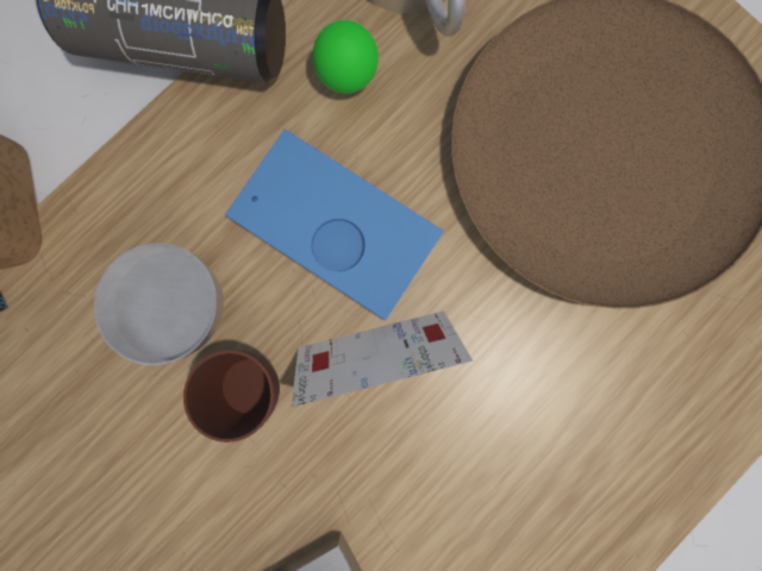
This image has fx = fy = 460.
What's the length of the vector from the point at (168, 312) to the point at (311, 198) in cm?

12

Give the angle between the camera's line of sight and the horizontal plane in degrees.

85

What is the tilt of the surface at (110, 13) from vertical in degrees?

58

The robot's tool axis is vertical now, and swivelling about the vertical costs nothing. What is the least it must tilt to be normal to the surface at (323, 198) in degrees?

0

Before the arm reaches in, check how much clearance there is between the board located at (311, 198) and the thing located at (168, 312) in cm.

3

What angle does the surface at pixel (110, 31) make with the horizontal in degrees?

52

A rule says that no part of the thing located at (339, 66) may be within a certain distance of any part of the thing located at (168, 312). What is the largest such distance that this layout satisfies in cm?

13

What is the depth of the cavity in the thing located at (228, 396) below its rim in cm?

4

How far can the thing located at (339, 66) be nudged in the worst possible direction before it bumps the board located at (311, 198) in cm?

4

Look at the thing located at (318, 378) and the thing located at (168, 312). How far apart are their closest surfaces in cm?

5

